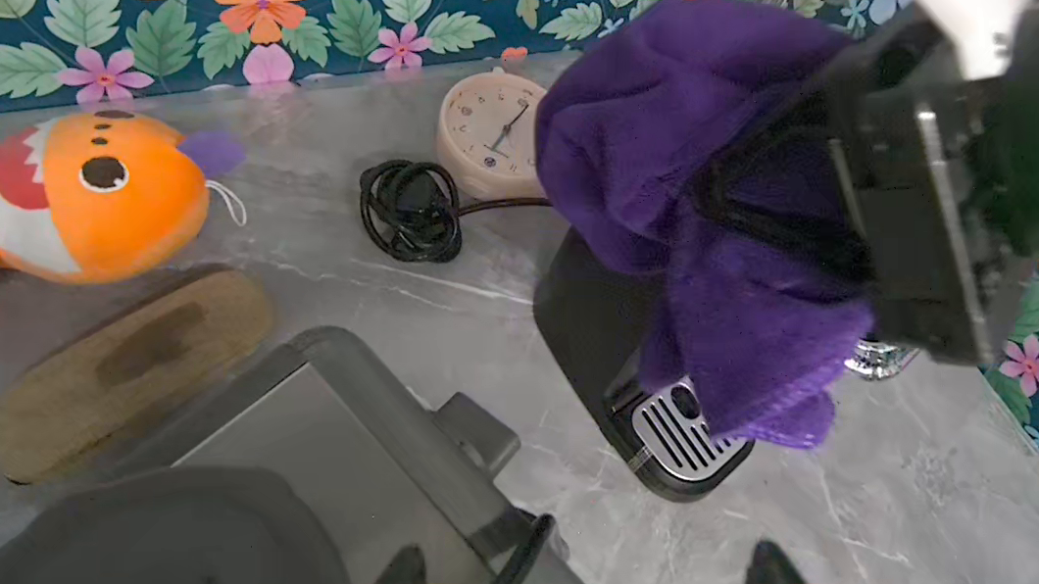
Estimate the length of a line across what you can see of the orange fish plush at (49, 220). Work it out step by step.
True size ≈ 9.0 cm
Edge pixels: (32, 126), (60, 281)
Size in the image = √((60 - 32)² + (281 - 126)²) = 158 px
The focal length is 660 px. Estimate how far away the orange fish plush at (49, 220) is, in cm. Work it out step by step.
Depth = focal length × true size / size in the image = 660 × 9.0 / 158 = 37.6 cm
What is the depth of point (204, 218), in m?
0.458
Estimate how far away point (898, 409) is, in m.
0.616
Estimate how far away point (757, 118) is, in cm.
19.6
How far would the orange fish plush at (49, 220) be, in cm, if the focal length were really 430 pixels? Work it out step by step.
Depth = focal length × true size / size in the image = 430 × 9.0 / 158 = 24.5 cm
